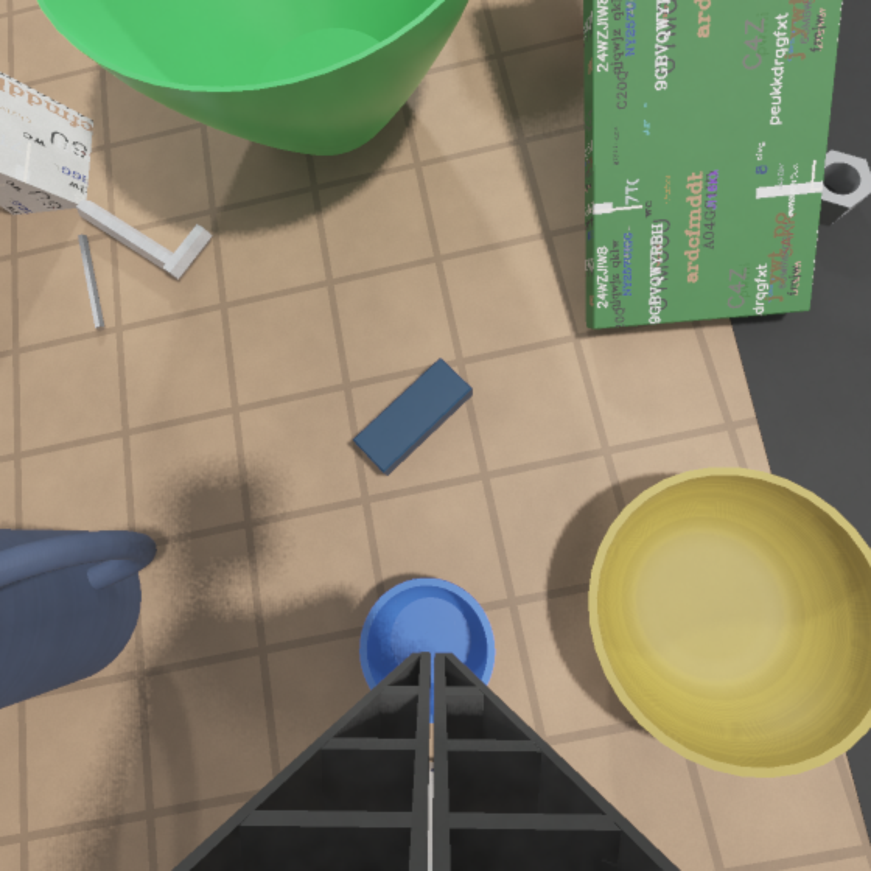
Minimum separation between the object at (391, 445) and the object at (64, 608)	8 cm
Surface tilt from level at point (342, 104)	64 deg
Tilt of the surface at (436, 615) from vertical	90 deg
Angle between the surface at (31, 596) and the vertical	0 deg
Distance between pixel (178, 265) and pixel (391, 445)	14 cm
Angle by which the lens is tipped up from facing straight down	12 deg
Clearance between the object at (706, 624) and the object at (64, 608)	16 cm
